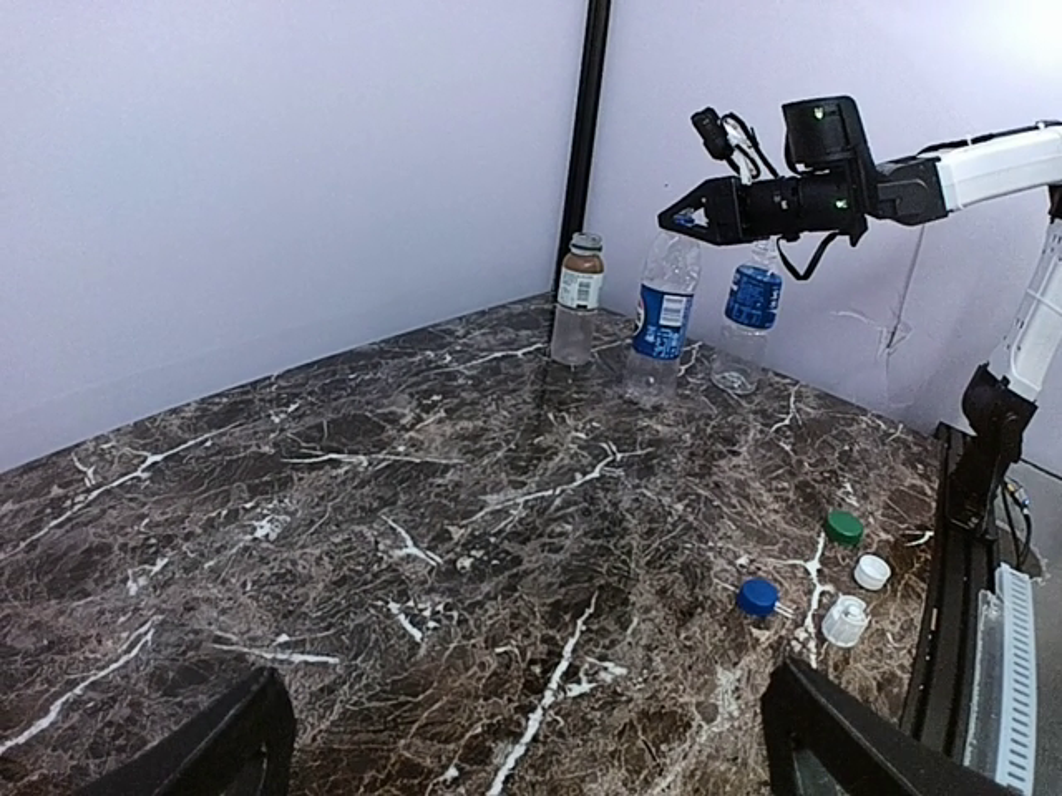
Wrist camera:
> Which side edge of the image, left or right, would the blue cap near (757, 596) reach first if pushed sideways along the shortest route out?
right
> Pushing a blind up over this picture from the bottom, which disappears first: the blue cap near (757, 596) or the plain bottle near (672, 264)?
the blue cap
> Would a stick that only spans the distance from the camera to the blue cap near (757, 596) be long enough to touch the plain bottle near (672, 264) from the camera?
no
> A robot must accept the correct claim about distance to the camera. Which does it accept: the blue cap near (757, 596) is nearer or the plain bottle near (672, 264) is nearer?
the blue cap is nearer
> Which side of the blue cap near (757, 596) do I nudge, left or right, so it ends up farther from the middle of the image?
left
